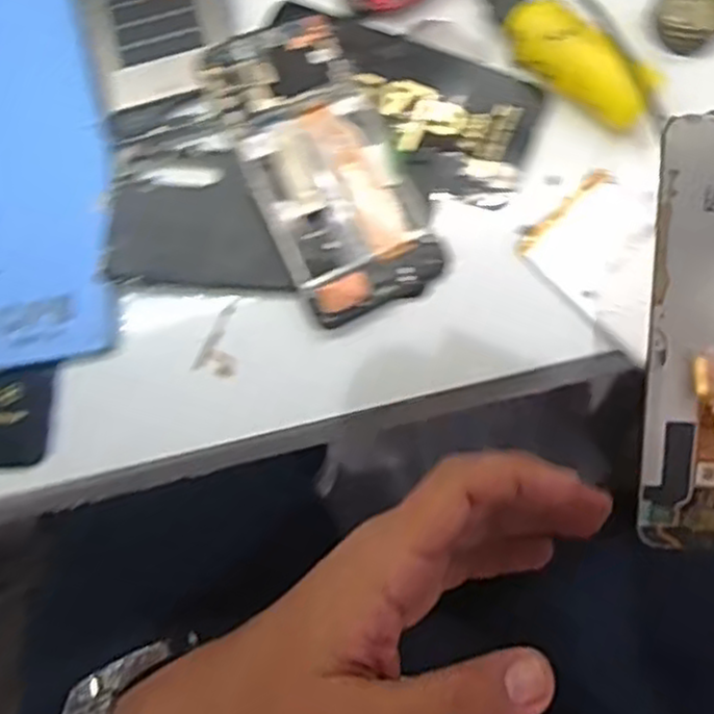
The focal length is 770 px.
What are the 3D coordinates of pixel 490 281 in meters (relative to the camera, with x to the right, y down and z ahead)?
(0.067, -0.039, 0.372)

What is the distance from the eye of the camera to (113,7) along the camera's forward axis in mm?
407

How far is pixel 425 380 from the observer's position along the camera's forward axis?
37.6 cm

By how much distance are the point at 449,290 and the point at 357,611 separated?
0.487 ft

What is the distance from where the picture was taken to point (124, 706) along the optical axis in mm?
341

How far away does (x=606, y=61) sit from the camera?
340 millimetres

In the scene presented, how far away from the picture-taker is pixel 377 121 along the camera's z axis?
386 mm

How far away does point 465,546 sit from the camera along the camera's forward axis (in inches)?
13.64

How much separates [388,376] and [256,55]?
0.177 meters

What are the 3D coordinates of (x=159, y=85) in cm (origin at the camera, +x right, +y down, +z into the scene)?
(-10.1, -14.4, 40.3)

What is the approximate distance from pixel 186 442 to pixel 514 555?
15.7 centimetres

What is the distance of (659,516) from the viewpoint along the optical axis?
0.912ft

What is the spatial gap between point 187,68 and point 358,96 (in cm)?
8.9

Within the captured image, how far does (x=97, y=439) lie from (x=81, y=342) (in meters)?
0.045

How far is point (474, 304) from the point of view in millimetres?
372

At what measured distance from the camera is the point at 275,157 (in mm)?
382

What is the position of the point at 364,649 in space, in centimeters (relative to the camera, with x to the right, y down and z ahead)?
(0.6, 9.4, 29.2)

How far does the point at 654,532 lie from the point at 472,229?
164mm
